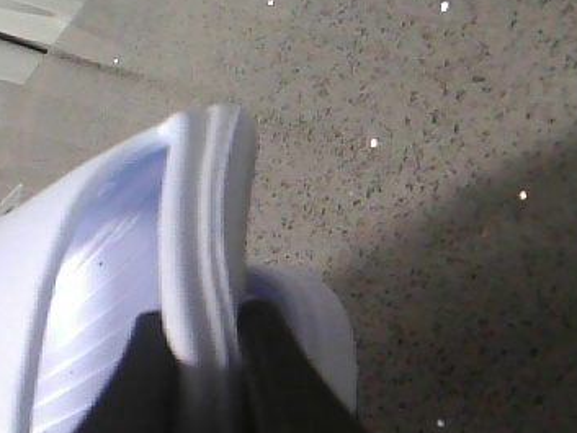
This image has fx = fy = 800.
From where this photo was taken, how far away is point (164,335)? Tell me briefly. Point (164,335) lies at roughly 106 millimeters from the camera.
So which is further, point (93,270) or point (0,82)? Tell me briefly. Comparing point (0,82) and point (93,270), the more distant object is point (0,82).
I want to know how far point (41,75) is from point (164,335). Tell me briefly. Point (41,75) and point (164,335) sit about 935 millimeters from each other.
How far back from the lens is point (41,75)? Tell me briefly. From the viewpoint of this photo, point (41,75) is 973 millimeters away.
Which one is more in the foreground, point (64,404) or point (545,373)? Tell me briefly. Of point (64,404) and point (545,373), the camera is closer to point (64,404).
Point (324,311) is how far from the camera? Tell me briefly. Point (324,311) appears at a camera distance of 192 millimeters.
